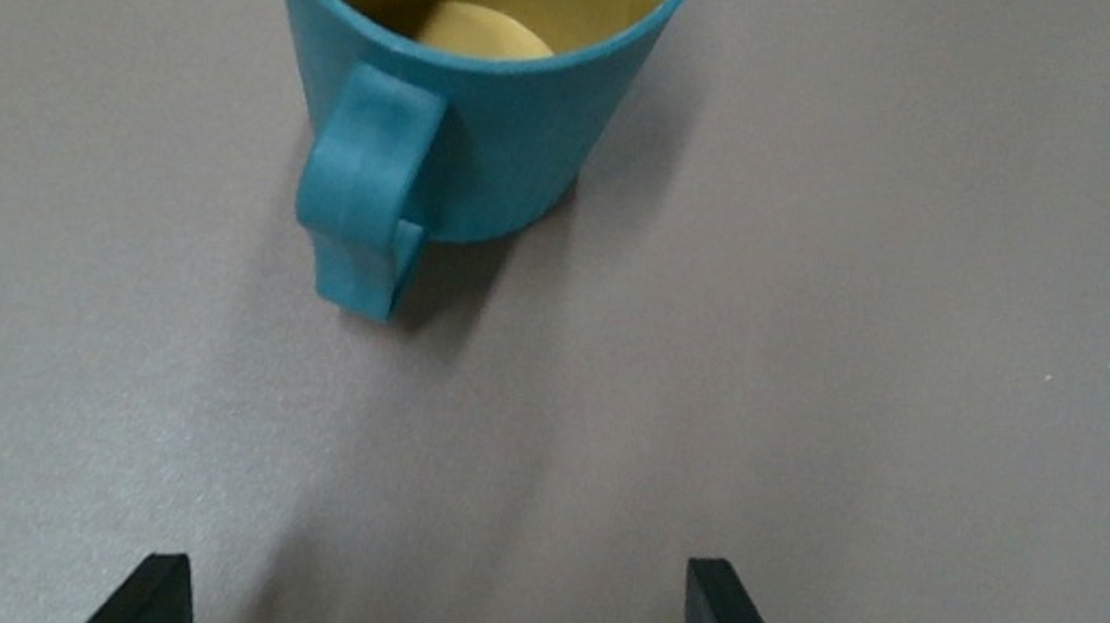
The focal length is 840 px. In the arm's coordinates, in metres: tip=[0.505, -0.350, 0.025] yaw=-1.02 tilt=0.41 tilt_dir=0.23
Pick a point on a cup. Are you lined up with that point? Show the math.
Cup: at (511, 98)
Going straight down, the gripper lands at: (433, 564)
Offset right in the picture ≈ 0.008 m
Offset up in the picture ≈ 0.077 m
Picture right, in the arm's axes = (cos(yaw), sin(yaw)) = (cos(-1.02), sin(-1.02)) = (0.523, -0.852)
Picture up, in the arm's axes = (-sin(yaw), cos(yaw)) = (0.852, 0.523)
Move = offset right × picture right + offset up × picture up = 0.008 × (0.523, -0.852) + 0.077 × (0.852, 0.523) = (0.070, 0.033) m
New position = tip + move = (0.505, -0.350) + (0.070, 0.033) = (0.575, -0.317) m
Length of the move = √(0.070² + 0.033²) = 0.077 m
Lined up (within 0.02 m)? 0.077 ≥ 0.02, so no
